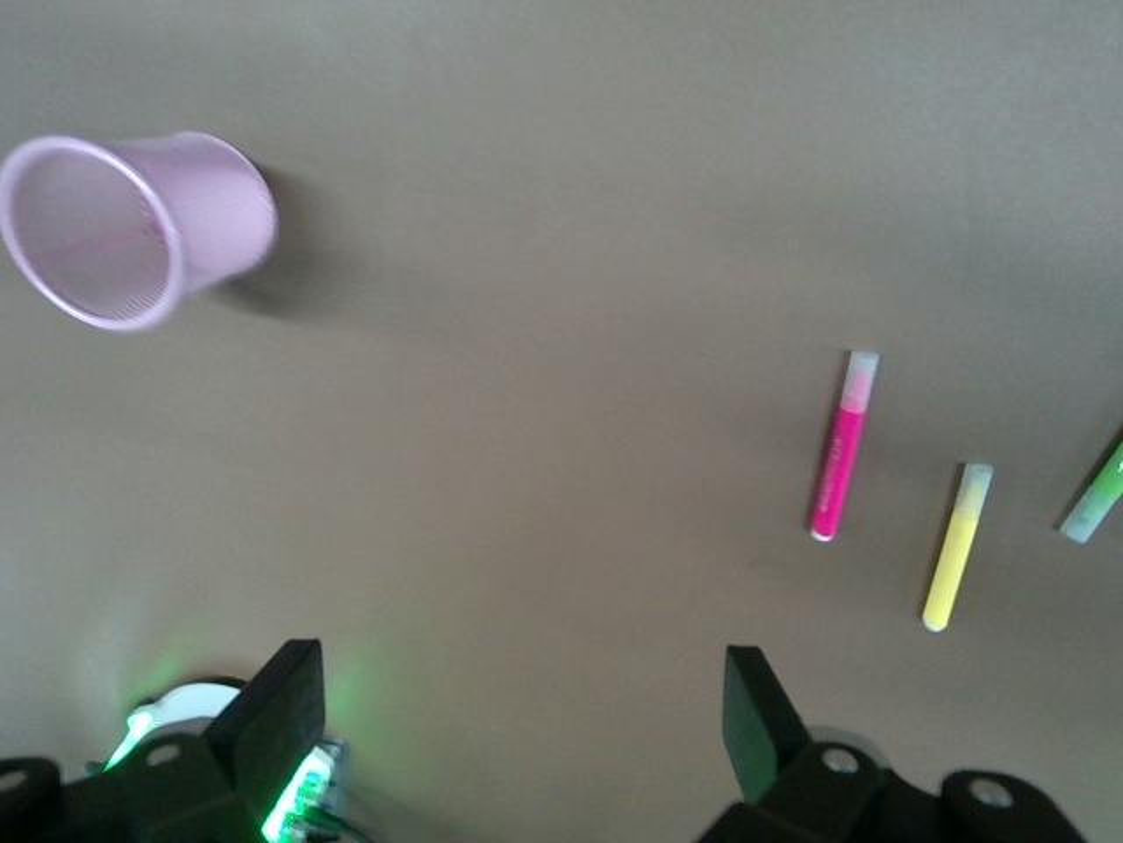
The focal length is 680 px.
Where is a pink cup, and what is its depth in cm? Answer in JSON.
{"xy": [123, 227], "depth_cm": 39.0}
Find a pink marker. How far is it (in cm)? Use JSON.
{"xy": [864, 360], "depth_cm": 39.8}
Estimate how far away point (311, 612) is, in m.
0.550
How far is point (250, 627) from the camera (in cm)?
56.7
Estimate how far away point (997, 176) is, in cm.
35.2
